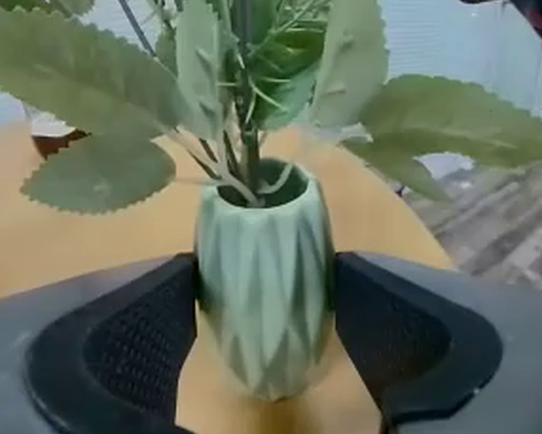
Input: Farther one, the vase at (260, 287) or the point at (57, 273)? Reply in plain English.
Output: The point at (57, 273) is more distant.
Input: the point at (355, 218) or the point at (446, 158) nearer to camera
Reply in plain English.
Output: The closer one is the point at (355, 218).
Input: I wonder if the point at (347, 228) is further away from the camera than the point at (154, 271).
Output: Yes.
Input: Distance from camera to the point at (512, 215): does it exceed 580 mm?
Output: Yes.
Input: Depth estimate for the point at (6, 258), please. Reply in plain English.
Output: 221 mm.
